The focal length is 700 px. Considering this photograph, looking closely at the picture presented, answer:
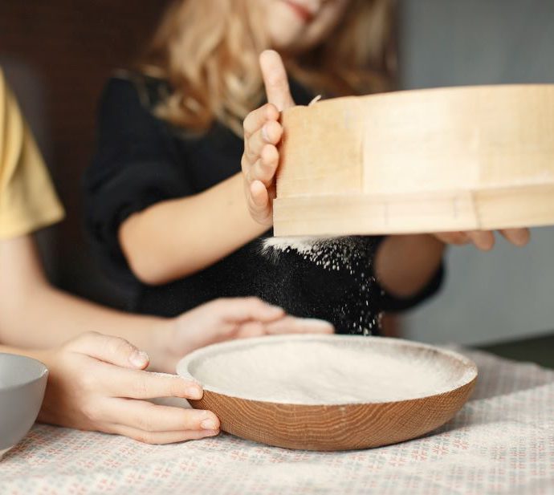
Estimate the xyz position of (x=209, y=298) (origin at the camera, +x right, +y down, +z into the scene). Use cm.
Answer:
(-7, 5, 73)

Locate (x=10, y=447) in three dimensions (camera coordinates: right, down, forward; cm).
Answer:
(-19, 15, 51)

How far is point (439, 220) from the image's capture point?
1.57 ft

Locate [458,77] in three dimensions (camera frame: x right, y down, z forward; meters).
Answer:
(0.58, -0.55, 2.26)

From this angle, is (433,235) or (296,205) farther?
(433,235)

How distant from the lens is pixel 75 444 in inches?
22.8

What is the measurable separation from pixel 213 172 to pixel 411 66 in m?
1.70

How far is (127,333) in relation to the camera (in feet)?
2.63

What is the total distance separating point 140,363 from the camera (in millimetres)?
580

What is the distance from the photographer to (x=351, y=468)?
514 mm

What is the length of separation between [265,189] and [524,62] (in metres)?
1.91

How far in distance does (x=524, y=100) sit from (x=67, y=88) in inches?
111

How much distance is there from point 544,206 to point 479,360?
45 cm

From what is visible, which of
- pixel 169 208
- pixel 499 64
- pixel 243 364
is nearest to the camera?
pixel 243 364

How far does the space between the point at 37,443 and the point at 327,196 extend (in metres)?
0.31

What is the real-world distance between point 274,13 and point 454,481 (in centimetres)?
60

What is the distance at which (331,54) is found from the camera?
3.43 ft

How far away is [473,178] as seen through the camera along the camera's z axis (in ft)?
1.57

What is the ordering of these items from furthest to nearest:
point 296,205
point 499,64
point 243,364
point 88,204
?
1. point 499,64
2. point 88,204
3. point 243,364
4. point 296,205

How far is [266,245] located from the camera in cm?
63

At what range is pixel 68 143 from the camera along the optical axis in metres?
3.05

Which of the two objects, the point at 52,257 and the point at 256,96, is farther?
the point at 52,257

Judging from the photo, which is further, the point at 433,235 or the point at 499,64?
the point at 499,64
